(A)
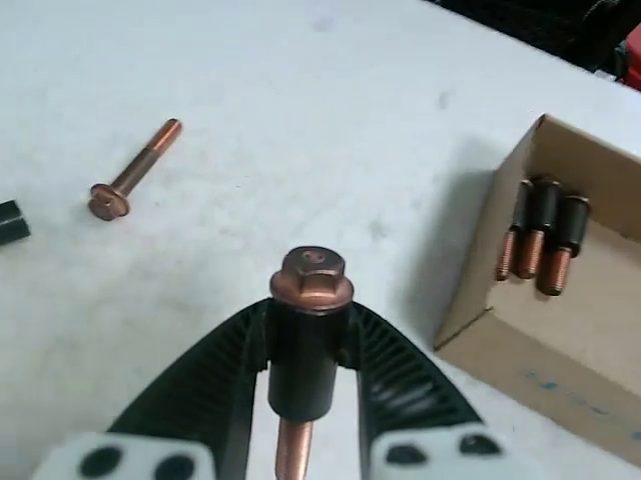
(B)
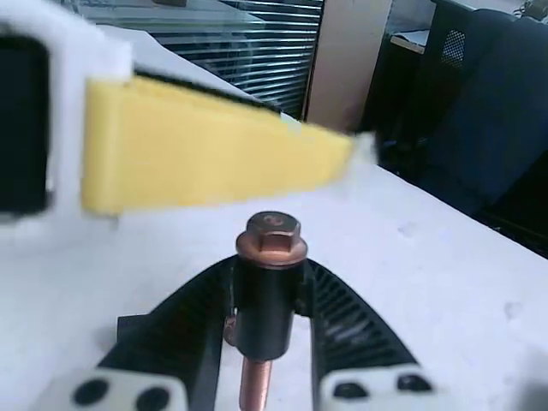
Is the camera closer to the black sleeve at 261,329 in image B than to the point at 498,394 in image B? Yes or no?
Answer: Yes.
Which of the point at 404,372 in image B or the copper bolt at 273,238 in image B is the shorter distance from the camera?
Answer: The point at 404,372 in image B.
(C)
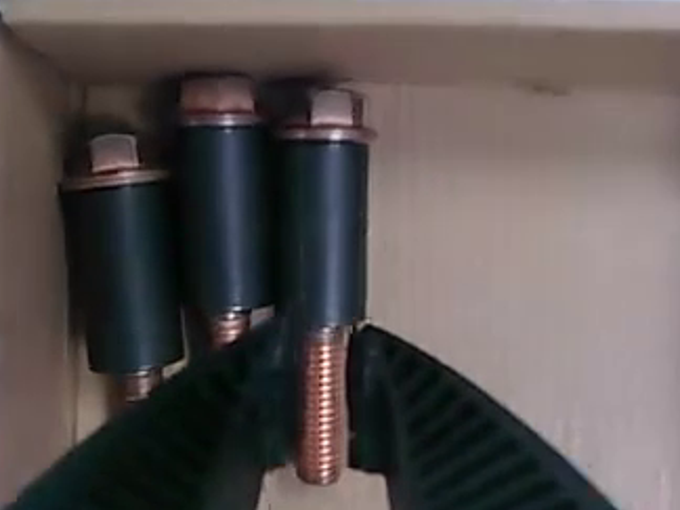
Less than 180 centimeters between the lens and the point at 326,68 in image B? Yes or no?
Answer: Yes.
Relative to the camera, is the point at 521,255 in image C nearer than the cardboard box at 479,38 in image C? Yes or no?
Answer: No.
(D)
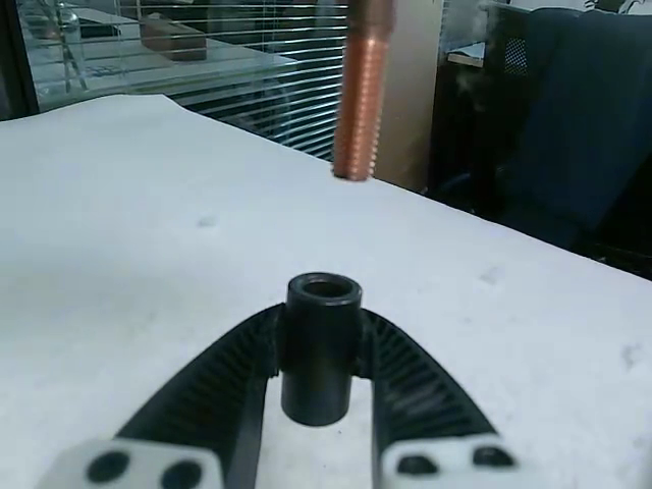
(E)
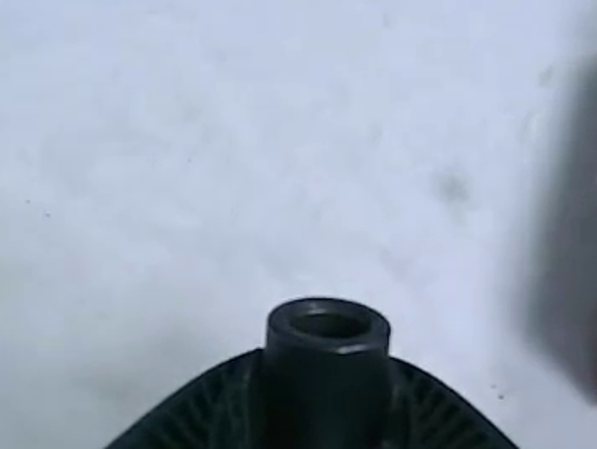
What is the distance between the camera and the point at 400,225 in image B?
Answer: About 38.5 centimeters.
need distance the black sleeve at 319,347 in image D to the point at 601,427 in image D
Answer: About 22.4 centimeters.
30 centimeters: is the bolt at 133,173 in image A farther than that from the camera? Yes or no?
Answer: No.
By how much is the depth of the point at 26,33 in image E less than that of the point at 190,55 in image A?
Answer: 4.1 centimeters.
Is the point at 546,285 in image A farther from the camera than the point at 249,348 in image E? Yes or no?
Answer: Yes.
